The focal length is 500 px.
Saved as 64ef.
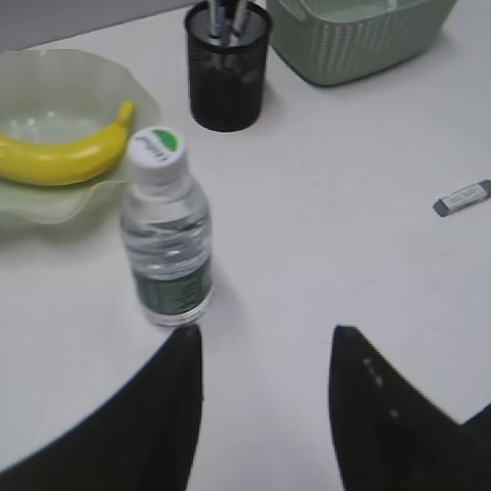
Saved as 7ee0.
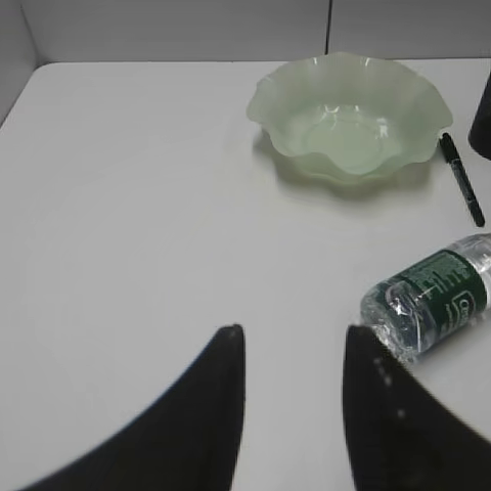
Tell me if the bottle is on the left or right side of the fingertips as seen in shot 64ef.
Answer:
left
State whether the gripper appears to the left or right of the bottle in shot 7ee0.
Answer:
left
